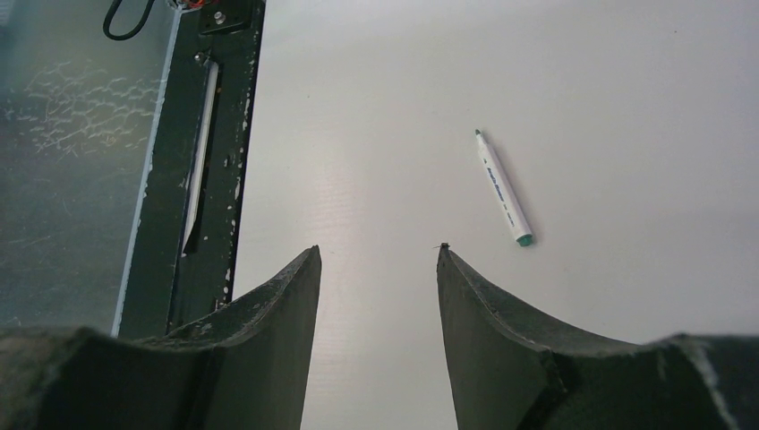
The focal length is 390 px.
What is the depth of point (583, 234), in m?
0.300
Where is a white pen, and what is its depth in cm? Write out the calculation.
Pixel: (497, 176)
Endpoints: (476, 130), (527, 245)
Apparent size = √((527 − 476)² + (245 − 130)²) = 126 px
True size ≈ 11.0 cm
Depth = focal length × true size / apparent size = 390 × 11.0 / 126 = 34.0 cm
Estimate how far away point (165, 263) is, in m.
0.388
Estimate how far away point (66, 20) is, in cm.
56.5
